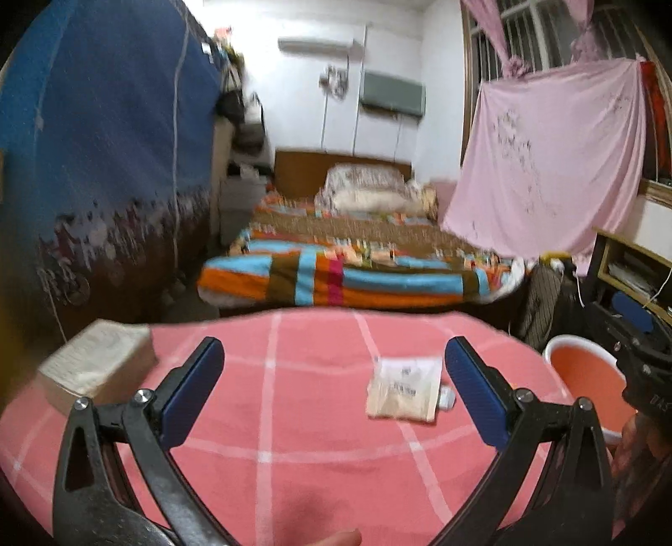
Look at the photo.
how much farther the spot at pixel (408, 336) is than the spot at pixel (495, 391): 22 centimeters
the spot at pixel (329, 260) depth (from camera): 71 centimeters
the spot at pixel (184, 210) depth value: 119 centimeters
